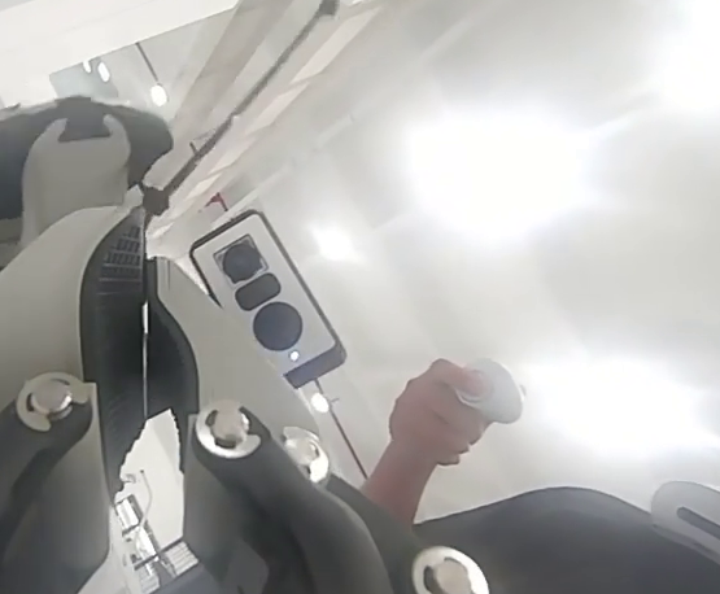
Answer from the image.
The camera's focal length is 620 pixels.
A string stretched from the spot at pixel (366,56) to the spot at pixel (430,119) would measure 119 cm.
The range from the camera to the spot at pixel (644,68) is 706 cm.
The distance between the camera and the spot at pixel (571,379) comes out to 885 cm.
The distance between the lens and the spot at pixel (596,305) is 833 cm.
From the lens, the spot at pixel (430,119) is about 831 cm away.
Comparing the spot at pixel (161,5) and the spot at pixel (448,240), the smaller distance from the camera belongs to the spot at pixel (161,5).
